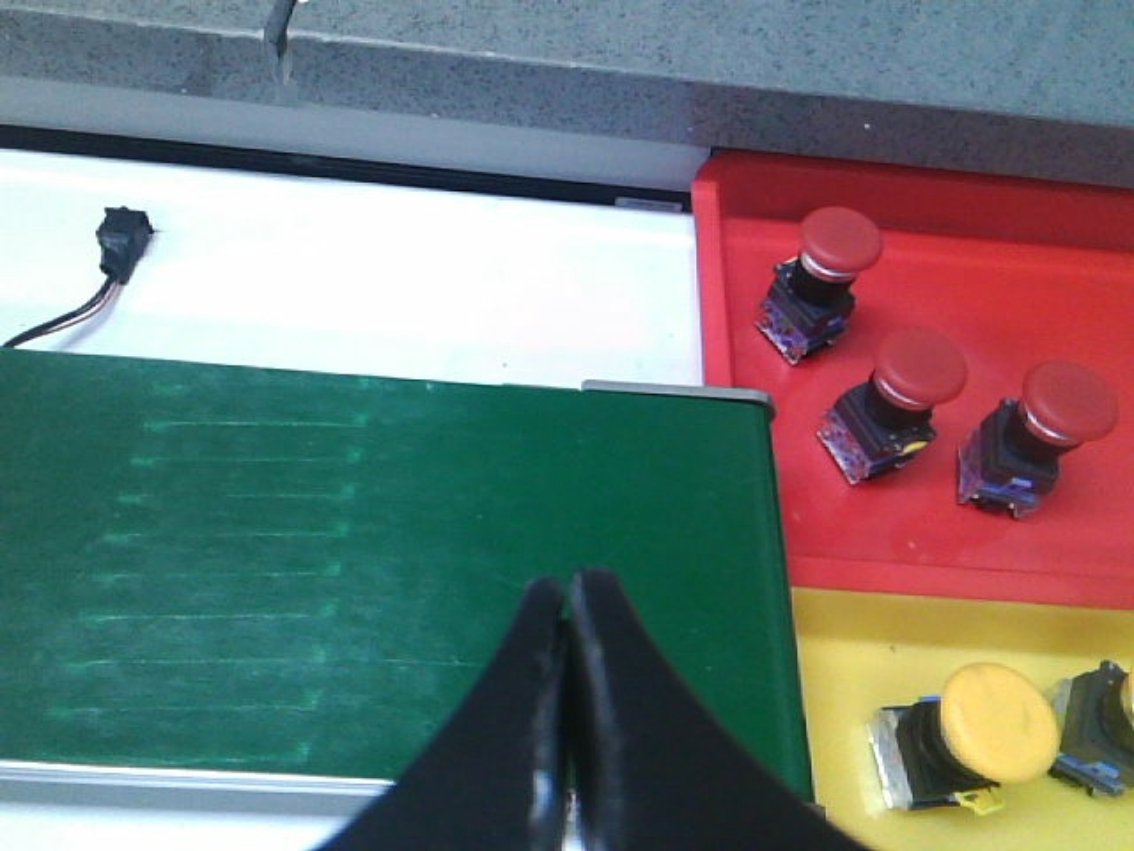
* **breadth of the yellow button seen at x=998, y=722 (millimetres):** 36
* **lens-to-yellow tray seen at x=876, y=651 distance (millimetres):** 371
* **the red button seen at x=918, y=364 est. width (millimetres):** 36
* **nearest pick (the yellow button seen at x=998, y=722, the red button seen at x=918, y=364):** yellow button
